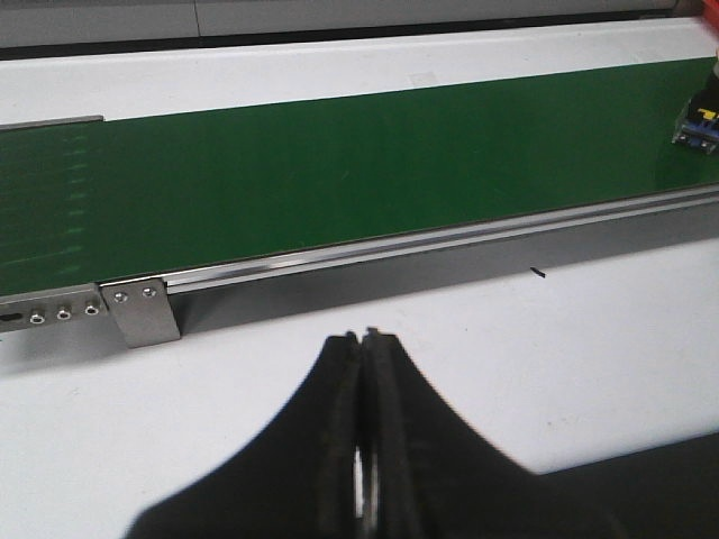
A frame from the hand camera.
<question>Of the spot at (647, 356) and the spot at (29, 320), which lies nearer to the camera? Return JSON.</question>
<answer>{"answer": "spot at (29, 320)"}</answer>
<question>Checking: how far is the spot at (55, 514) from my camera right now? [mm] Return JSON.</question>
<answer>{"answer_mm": 305}</answer>
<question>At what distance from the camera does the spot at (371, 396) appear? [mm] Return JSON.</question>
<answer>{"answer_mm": 99}</answer>
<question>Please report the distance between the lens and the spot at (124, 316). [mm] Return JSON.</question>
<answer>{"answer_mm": 342}</answer>
